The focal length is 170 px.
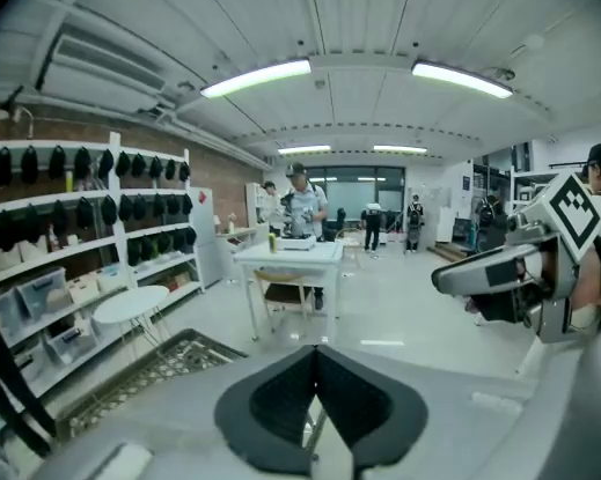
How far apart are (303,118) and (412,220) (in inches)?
130.83

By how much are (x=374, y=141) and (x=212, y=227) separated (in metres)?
3.99

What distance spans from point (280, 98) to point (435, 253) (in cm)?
463.0

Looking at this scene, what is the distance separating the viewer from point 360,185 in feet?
15.98

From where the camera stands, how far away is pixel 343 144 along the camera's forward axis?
4102mm

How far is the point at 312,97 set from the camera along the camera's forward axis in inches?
88.96

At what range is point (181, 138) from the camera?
240.2 cm

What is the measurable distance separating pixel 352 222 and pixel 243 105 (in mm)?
3991

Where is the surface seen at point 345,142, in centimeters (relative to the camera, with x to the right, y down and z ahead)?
(108.7, -242.8, 400.1)

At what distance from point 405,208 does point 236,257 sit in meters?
4.81

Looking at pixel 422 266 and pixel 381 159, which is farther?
pixel 381 159

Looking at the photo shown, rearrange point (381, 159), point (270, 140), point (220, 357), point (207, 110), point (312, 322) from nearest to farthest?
point (220, 357) → point (312, 322) → point (207, 110) → point (270, 140) → point (381, 159)

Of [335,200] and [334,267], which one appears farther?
[335,200]

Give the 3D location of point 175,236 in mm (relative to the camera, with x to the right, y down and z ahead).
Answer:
(-1493, -68, 1858)

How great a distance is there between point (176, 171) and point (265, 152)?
311.6cm

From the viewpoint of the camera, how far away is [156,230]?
5.381 ft

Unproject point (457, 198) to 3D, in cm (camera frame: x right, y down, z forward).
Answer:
(424.2, -124.6, 372.5)

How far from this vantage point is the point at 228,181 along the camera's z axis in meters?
3.76

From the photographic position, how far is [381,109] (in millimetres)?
2384

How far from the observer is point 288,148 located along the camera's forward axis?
3.61 meters

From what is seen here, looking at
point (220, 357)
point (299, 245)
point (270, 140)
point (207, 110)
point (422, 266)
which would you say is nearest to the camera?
point (220, 357)

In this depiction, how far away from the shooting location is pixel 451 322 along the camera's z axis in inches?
51.12

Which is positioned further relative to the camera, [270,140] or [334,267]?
[270,140]
